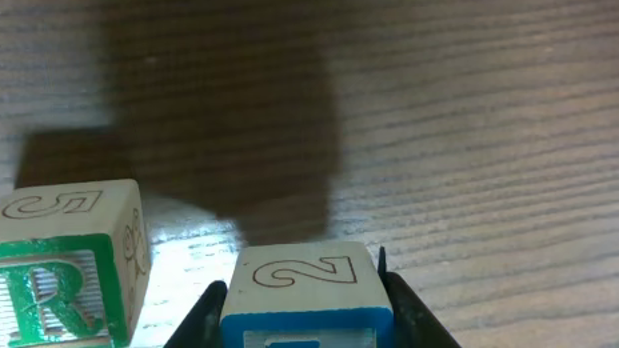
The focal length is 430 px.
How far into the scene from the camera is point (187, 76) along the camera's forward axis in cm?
10.4

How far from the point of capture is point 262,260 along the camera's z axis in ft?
0.305

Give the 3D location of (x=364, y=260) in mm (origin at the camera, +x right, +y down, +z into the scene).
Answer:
(11, 18, 91)

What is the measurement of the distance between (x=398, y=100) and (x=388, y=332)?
6.4 cm

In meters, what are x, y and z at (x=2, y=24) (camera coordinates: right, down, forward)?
(-0.068, -0.033, 0.092)

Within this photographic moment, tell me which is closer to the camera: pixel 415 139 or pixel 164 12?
pixel 164 12

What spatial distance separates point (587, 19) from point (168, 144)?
0.119 m

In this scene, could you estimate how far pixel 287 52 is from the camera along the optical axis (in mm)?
107

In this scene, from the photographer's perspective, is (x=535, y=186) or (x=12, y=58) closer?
(x=12, y=58)

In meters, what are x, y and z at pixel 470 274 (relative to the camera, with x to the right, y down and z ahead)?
(0.051, 0.032, 0.141)

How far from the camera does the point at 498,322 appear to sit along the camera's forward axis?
0.150 m

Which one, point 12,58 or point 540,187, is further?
point 540,187

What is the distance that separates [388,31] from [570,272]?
10.5 cm

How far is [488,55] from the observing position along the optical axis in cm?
11.8

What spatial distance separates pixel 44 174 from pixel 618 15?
160mm

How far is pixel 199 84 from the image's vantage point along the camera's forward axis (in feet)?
0.344

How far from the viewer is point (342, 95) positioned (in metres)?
0.113

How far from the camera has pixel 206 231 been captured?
118 mm

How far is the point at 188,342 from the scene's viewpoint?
0.218 feet

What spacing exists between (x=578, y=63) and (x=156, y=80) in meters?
0.116
